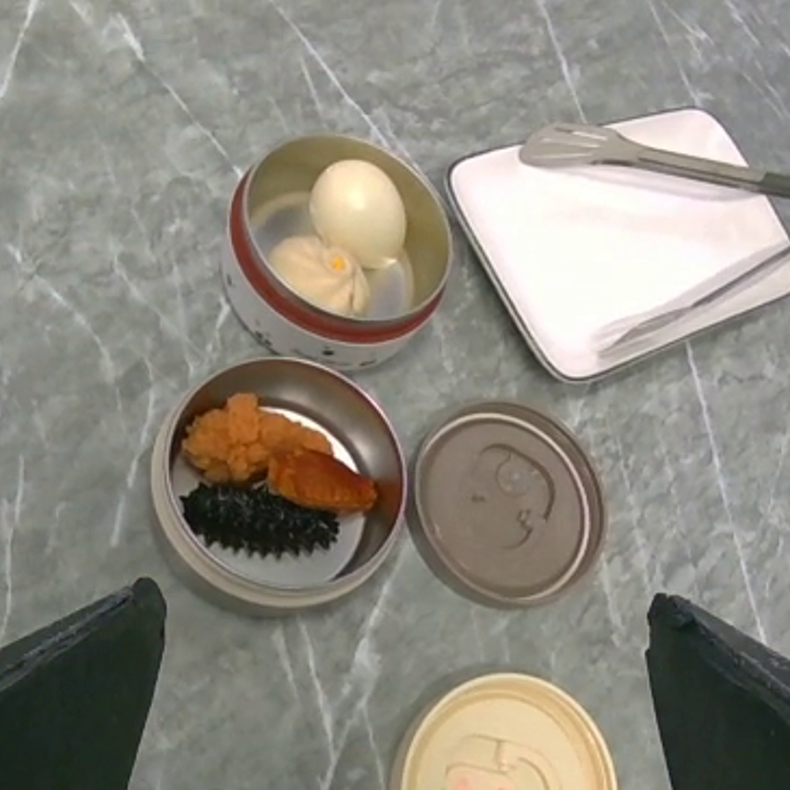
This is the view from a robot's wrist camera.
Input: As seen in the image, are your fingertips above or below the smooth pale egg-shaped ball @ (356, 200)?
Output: In the image, the fingertips are below the smooth pale egg-shaped ball @ (356, 200).
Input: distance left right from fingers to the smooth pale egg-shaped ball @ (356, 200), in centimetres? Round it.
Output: 4 centimetres left to line up with the smooth pale egg-shaped ball @ (356, 200).
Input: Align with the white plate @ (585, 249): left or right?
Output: Pretty sure it's right.
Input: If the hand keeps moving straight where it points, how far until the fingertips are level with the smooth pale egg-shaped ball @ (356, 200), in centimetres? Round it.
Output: Looks like 32 centimetres.
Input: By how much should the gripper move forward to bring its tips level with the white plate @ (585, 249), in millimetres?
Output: 396 millimetres from the fingertips.
